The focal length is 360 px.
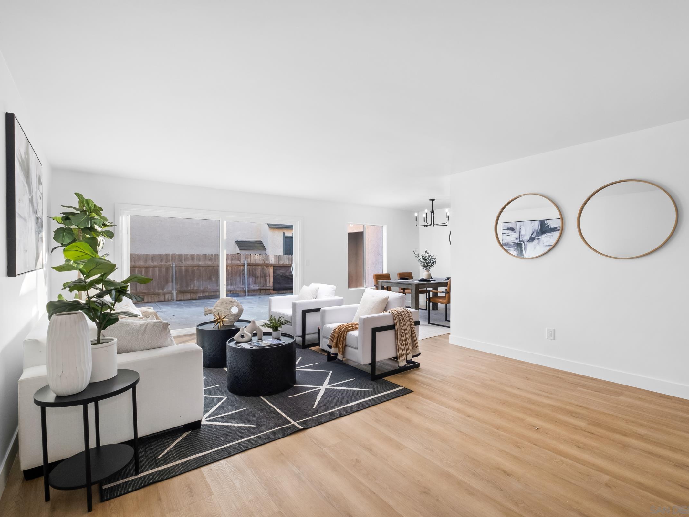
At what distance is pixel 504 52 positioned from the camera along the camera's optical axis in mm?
2082

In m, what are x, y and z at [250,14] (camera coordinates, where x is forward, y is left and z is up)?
(1.73, 0.46, 1.19)

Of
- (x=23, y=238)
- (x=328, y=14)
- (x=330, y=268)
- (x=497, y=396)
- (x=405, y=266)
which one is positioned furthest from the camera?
(x=405, y=266)

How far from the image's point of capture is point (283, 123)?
312 cm

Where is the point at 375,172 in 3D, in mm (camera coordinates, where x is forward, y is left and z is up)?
(4927, -430, 1187)

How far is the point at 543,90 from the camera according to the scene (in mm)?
2553

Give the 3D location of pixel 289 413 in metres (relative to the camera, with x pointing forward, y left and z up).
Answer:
(2.85, 0.44, -1.24)

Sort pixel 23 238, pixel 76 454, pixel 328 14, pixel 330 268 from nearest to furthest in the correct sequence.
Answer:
pixel 328 14 → pixel 76 454 → pixel 23 238 → pixel 330 268

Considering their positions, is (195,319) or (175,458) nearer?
(175,458)

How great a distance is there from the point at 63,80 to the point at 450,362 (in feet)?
14.4

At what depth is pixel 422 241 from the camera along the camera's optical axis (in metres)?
9.17

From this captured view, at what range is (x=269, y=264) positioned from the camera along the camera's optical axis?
6.67 meters

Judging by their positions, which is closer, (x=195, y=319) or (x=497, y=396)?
(x=497, y=396)

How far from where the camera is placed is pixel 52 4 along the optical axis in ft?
5.39

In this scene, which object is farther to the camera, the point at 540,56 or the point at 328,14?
the point at 540,56

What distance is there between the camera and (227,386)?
3367 mm

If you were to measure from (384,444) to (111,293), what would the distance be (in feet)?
6.44

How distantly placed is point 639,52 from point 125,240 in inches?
232

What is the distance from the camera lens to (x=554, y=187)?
3988 mm

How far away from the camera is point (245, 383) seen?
319cm

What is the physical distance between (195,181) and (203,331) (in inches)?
96.6

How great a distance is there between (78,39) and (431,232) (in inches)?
312

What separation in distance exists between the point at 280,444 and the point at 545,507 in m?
1.57
